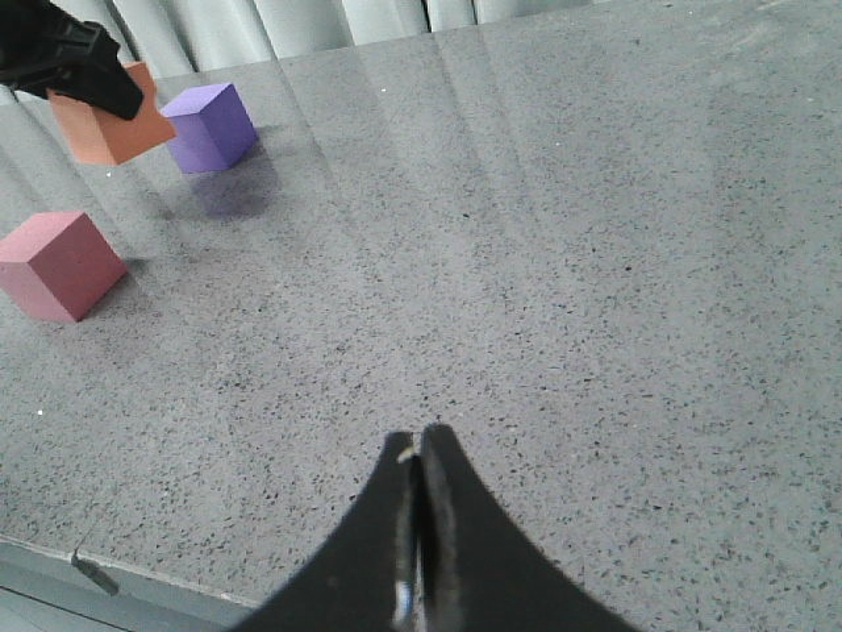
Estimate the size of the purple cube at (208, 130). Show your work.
True size ~ 8.6 cm
Opposite edges: (188, 88), (226, 168)
Size in pixels = sqrt((226 - 188)**2 + (168 - 88)**2) = 89 px
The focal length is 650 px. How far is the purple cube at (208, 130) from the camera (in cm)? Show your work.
Depth = focal length * true size / size in pixels = 650 * 8.6 / 89 = 62.8 cm
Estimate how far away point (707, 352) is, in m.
0.302
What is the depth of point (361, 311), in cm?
39.8
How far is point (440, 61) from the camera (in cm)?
66.9
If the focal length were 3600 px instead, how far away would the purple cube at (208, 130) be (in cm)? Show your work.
Depth = focal length * true size / size in pixels = 3600 * 8.6 / 89 = 347.9 cm
